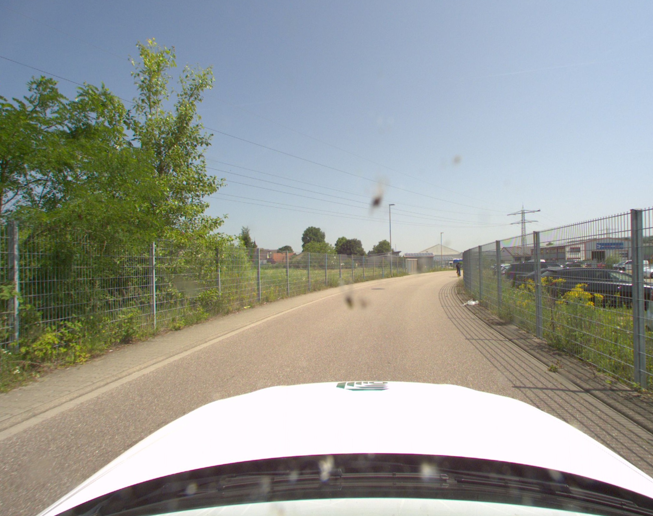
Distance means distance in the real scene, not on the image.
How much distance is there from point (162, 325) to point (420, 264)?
137 ft

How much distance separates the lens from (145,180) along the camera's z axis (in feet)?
20.2

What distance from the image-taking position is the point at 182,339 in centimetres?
662

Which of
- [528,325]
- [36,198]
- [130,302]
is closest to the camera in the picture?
[36,198]

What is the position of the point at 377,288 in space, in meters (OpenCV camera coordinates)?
(3.10, 1.80, 18.27)

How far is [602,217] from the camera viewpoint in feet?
12.6

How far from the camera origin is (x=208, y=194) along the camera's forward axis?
1000cm

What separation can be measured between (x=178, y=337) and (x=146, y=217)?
8.41 ft

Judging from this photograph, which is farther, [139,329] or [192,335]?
[192,335]

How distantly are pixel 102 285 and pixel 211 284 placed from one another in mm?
3200

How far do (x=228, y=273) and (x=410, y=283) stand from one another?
14752mm

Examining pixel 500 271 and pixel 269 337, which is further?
pixel 500 271

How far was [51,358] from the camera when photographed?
5.13 m

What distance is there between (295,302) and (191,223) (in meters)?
4.59

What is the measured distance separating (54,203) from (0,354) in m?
2.49

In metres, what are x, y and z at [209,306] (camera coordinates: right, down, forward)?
(-3.49, 1.45, 9.92)

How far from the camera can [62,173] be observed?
5168 mm

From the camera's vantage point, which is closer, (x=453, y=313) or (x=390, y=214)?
(x=453, y=313)

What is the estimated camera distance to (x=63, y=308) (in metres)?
6.16

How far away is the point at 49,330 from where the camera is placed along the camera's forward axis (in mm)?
5276

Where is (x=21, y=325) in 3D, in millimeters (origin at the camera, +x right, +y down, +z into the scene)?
(-4234, 939, 4880)

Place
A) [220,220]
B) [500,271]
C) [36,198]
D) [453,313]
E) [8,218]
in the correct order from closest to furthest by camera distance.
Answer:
[8,218], [36,198], [500,271], [453,313], [220,220]

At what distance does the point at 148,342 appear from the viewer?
6.32 metres
